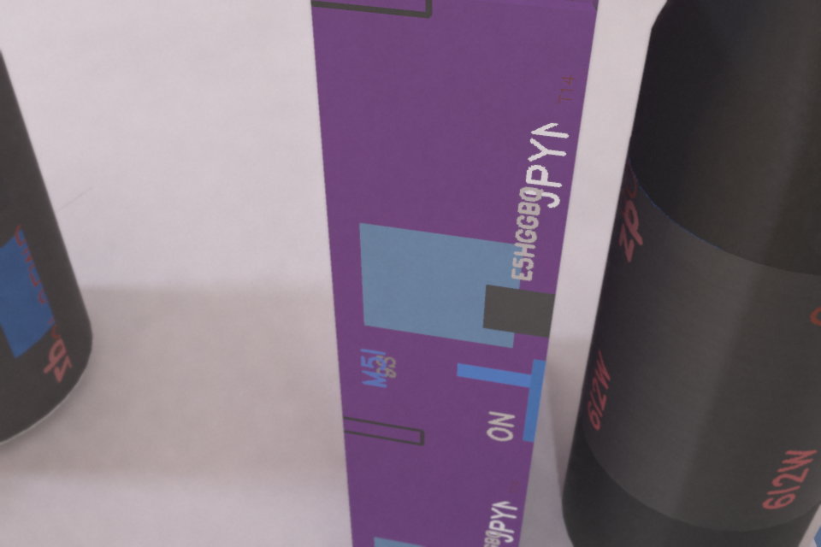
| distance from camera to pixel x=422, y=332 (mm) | 170 |
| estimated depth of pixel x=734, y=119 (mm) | 144 |
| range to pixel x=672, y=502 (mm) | 203 |
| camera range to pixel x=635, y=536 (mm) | 218 |
